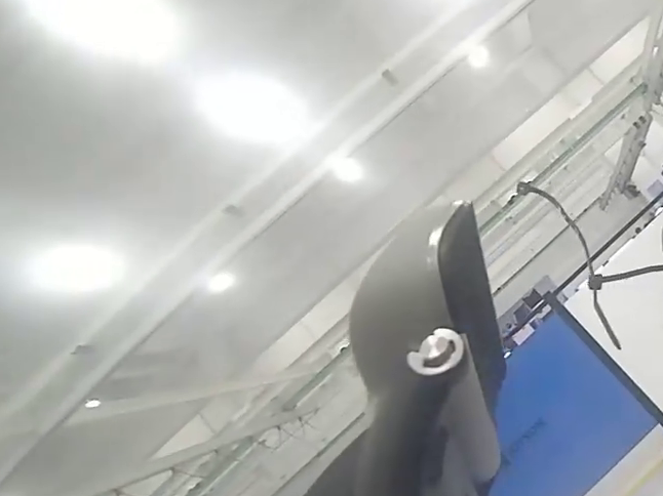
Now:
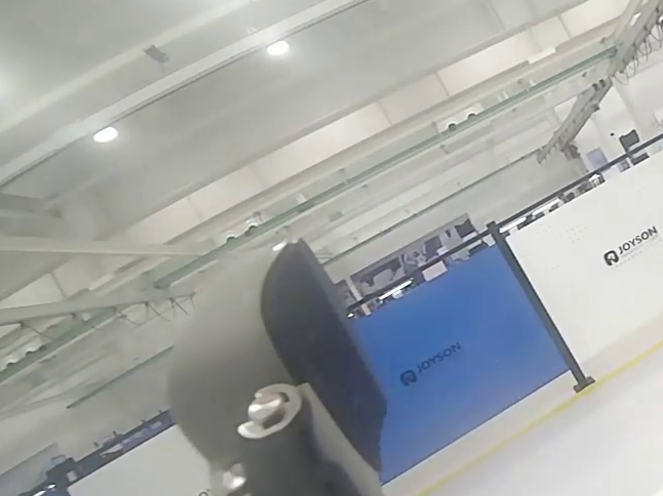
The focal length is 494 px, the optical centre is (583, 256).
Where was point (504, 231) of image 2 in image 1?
[571, 288]
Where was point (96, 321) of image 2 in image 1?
[239, 452]
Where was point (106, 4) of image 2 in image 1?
[196, 173]
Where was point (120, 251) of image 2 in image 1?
[250, 384]
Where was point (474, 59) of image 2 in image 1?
[518, 132]
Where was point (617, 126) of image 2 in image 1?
out of view
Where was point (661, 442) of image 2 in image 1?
out of view
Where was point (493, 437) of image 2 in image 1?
out of view
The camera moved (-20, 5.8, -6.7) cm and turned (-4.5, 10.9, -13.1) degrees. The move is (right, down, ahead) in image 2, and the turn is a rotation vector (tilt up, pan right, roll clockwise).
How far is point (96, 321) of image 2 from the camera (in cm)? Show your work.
In image 1: (239, 452)
Lens distortion: too large to triangulate
Estimated depth ≈ 522.3 cm
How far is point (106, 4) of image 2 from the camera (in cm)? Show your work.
In image 1: (196, 173)
Lens distortion: too large to triangulate
Estimated depth ≈ 350.7 cm
